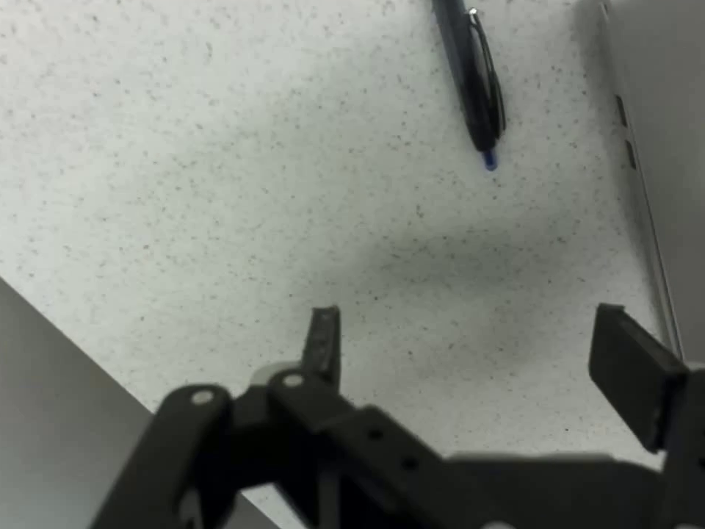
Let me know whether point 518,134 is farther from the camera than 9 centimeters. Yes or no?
Yes
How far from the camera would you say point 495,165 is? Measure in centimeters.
22.0 centimeters
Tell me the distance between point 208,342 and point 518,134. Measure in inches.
6.8 inches
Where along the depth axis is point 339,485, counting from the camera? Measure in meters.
0.098 meters
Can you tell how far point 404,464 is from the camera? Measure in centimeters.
8.6 centimeters
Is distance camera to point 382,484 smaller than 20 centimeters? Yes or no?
Yes
